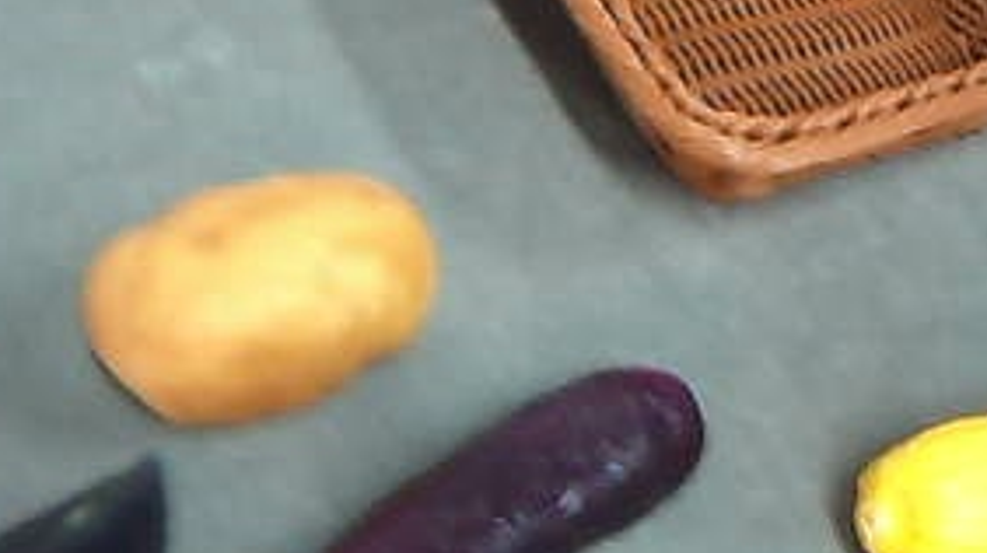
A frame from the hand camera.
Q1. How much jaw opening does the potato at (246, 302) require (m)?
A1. 0.062 metres

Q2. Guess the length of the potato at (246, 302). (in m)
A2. 0.090 metres

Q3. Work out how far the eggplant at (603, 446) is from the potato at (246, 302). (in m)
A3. 0.097 metres

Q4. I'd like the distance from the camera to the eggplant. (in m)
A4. 0.408 metres

